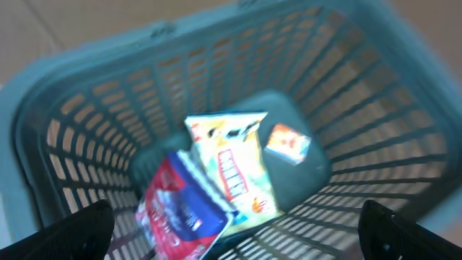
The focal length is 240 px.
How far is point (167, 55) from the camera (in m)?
0.260
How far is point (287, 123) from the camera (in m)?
0.505
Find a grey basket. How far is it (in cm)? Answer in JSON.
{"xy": [66, 108], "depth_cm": 23.4}
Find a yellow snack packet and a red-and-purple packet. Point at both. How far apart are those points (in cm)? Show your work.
Yellow snack packet: at (231, 163), depth ≈ 40.6 cm
Red-and-purple packet: at (177, 209), depth ≈ 31.2 cm
Gap across the image ≈ 8.7 cm
Depth gap = 40.6 − 31.2 = 9.4 cm
Total distance = √(gap across the image² + depth gap²) = √(8.7² + 9.4²) = 12.8 cm
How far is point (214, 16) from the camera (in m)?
0.257
